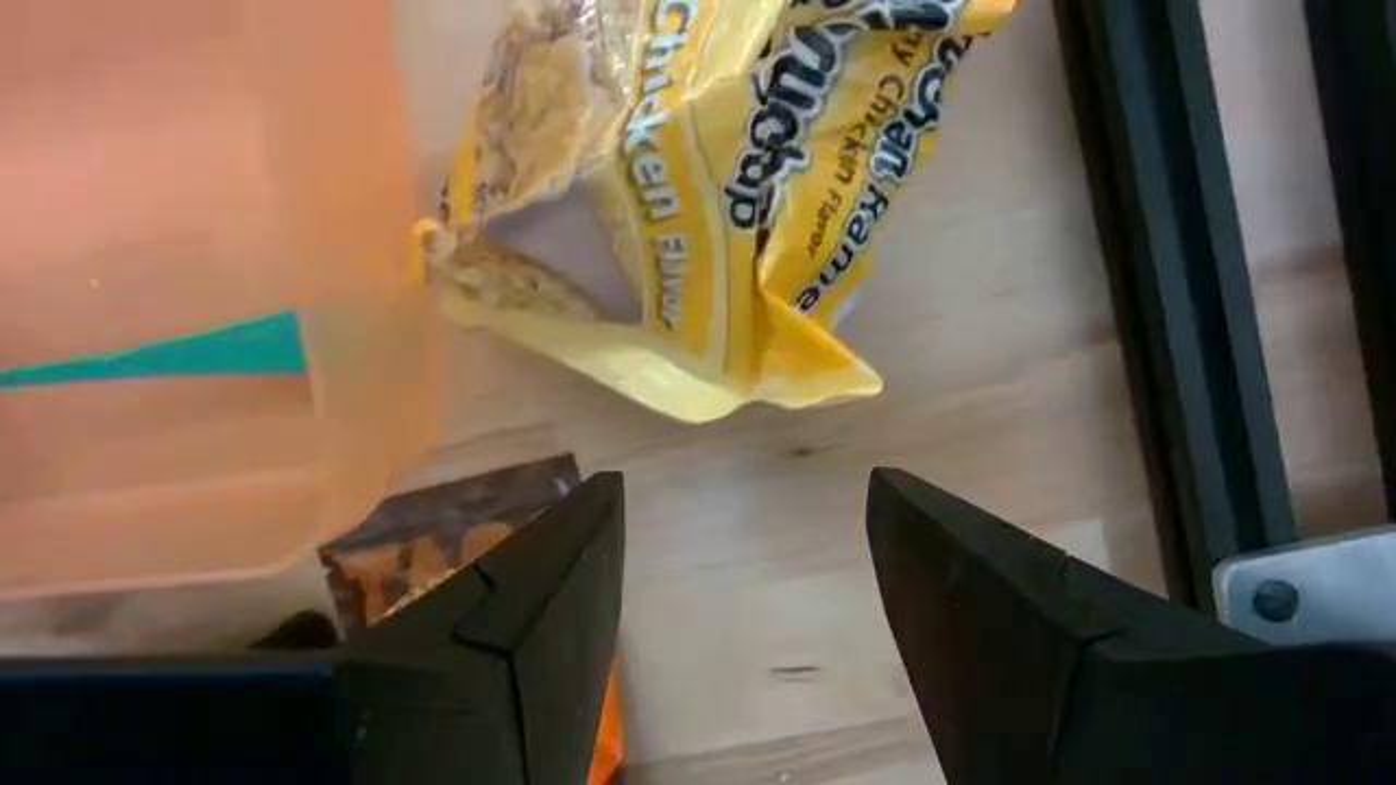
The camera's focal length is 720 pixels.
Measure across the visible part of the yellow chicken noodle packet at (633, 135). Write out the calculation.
Actual size: about 8.8 cm
Edge pixels: (484, 83), (882, 222)
Size in pixels = sqrt((882 - 484)^2 + (222 - 83)^2) = 422 px
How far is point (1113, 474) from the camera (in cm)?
18.4
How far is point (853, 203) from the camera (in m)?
0.141
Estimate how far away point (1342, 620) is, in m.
0.157
